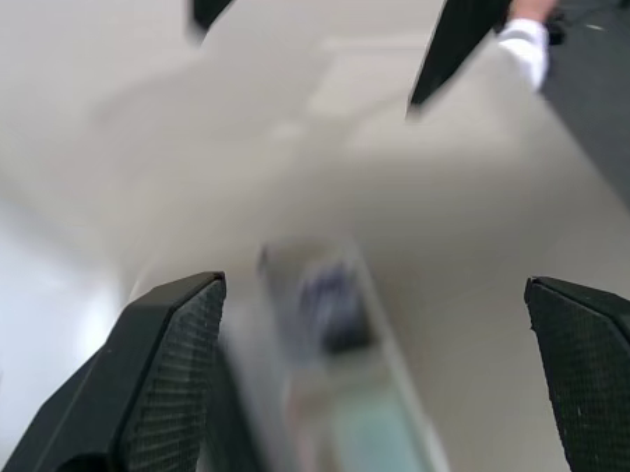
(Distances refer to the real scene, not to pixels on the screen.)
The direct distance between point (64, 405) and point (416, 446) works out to 12.2 centimetres.
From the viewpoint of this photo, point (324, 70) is 32.4 centimetres away.
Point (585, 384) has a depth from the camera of 7.8 centimetres.
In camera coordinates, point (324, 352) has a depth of 19.0 centimetres.
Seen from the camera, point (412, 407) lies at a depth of 17.2 centimetres.
